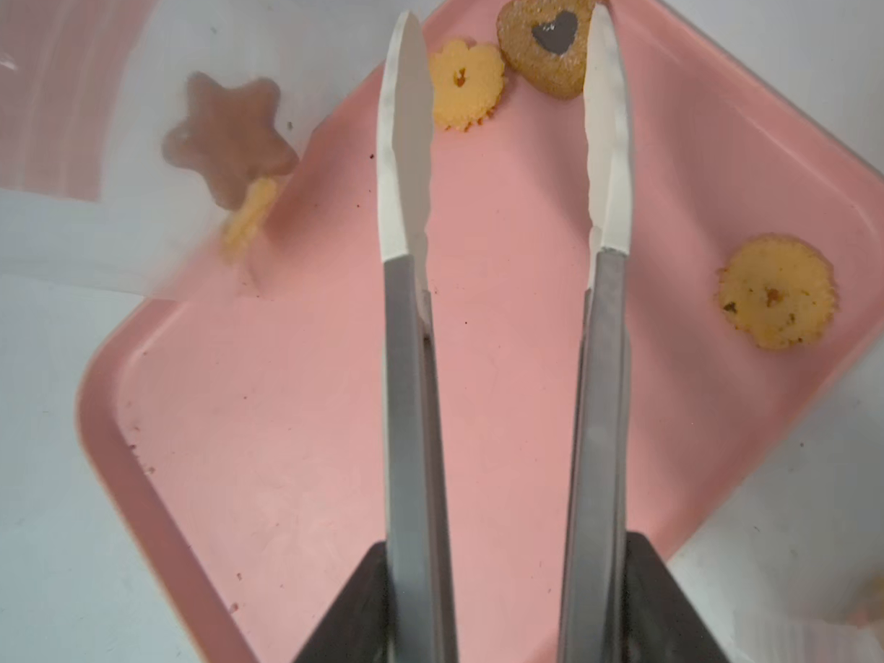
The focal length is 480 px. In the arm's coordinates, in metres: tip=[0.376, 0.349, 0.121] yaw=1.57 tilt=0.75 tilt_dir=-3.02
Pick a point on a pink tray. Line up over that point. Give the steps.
Pink tray: at (497, 440)
Where the gripper would land: (512, 503)
Offset right in the picture ~ -0.006 m
Offset up in the picture ~ 0.022 m
Picture right, in the arm's axes = (cos(yaw), sin(yaw)) = (cos(1.57), sin(1.57)) = (0.001, 1.000)
Picture up, in the arm's axes = (-sin(yaw), cos(yaw)) = (-1.000, 0.001)
Move = offset right * picture right + offset up * picture up = -0.006 * (0.001, 1.000) + 0.022 * (-1.000, 0.001) = (-0.022, -0.006) m
Target = tip + move = (0.376, 0.349) + (-0.022, -0.006) = (0.354, 0.343) m
Distance to move = sqrt((-0.022)**2 + (-0.006)**2) = 0.023 m
Already lined up (within 0.02 m)? 0.023 >= 0.02, so no
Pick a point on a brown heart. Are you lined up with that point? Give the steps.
Brown heart: at (551, 39)
Where the gripper would land: (512, 503)
Offset right in the picture ~ 0.023 m
Offset up in the picture ~ 0.188 m
Picture right, in the arm's axes = (cos(yaw), sin(yaw)) = (cos(1.57), sin(1.57)) = (0.001, 1.000)
Picture up, in the arm's axes = (-sin(yaw), cos(yaw)) = (-1.000, 0.001)
Move = offset right * picture right + offset up * picture up = 0.023 * (0.001, 1.000) + 0.188 * (-1.000, 0.001) = (-0.188, 0.023) m
Target = tip + move = (0.376, 0.349) + (-0.188, 0.023) = (0.188, 0.372) m
Distance to move = sqrt((-0.188)**2 + 0.023**2) = 0.189 m
Lined up (within 0.02 m)? 0.189 >= 0.02, so no
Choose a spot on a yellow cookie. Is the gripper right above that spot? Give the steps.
Yellow cookie: at (251, 219)
Where the gripper would land: (512, 503)
Offset right in the picture ~ -0.115 m
Offset up in the picture ~ 0.111 m
Picture right, in the arm's axes = (cos(yaw), sin(yaw)) = (cos(1.57), sin(1.57)) = (0.001, 1.000)
Picture up, in the arm's axes = (-sin(yaw), cos(yaw)) = (-1.000, 0.001)
Move = offset right * picture right + offset up * picture up = -0.115 * (0.001, 1.000) + 0.111 * (-1.000, 0.001) = (-0.111, -0.115) m
Target = tip + move = (0.376, 0.349) + (-0.111, -0.115) = (0.265, 0.234) m
Distance to move = sqrt((-0.111)**2 + (-0.115)**2) = 0.160 m
Lined up (within 0.02 m)? 0.160 >= 0.02, so no
